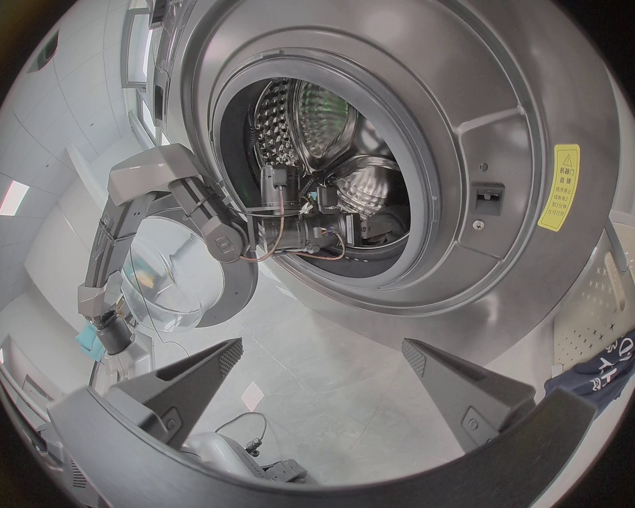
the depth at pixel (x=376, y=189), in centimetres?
roughly 43.2 cm
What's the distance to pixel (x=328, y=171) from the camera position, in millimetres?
roughly 501 mm
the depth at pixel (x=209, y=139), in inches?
roughly 7.9 in
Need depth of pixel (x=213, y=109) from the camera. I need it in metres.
roughly 0.141 m
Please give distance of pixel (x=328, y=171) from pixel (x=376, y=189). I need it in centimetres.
roughly 16.3 cm
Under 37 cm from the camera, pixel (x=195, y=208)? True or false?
true
